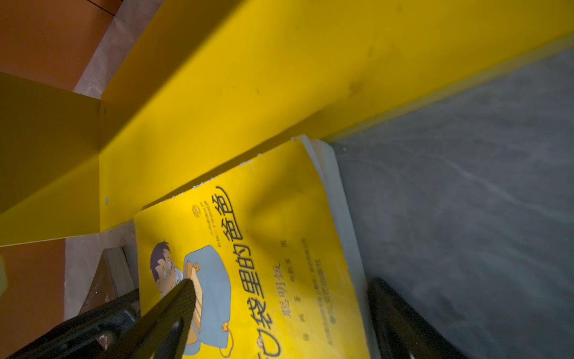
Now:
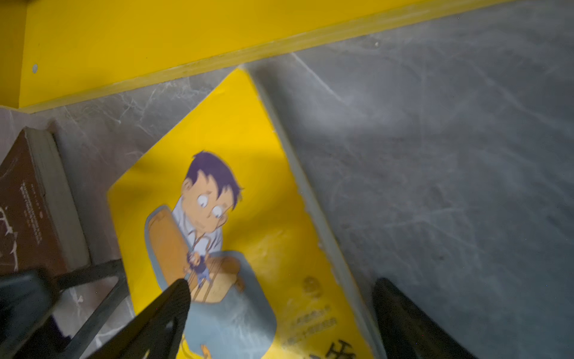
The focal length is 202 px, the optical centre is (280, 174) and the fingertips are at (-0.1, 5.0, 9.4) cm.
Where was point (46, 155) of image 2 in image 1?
[119, 269]
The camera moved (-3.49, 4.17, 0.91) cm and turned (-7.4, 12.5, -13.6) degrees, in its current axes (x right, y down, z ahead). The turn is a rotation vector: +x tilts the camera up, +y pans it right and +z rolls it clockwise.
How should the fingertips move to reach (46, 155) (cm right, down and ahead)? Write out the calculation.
Match in image 1: (119, 269)
Lens distortion: small, but non-square pixels can throw off triangulation
Estimated depth ≈ 19.6 cm
Right of the camera ≈ -22.9 cm
Down from the camera ≈ -1.7 cm
From the fingertips = (right, down, depth) - fingertips = (-22.9, -1.7, 19.6) - (-0.1, 5.0, 9.4) = (-22.8, -6.7, 10.2) cm
Between the fingers? no
